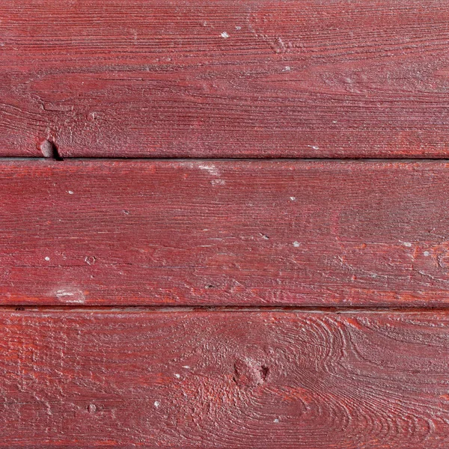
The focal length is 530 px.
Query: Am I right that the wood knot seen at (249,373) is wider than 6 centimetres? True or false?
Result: false
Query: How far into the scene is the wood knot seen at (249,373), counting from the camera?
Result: 43.7 centimetres
